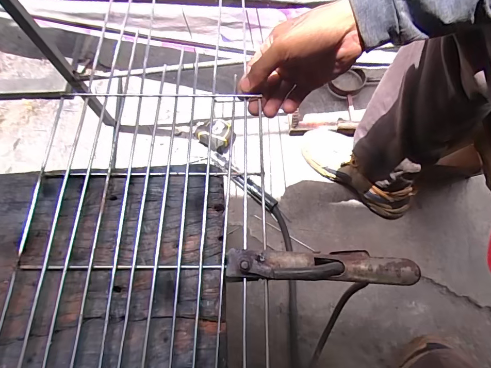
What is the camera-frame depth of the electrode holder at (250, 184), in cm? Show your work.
Edges: (211, 154), (273, 206)
Physical span across the line of sight ≈ 19.4 cm
Span in pixels = √((273 - 211)² + (206 - 154)²) = 81 px
Focal length ≈ 300 px
Distance = focal length × physical span / span in pixels = 300 × 19.4 / 81 = 71.9 cm
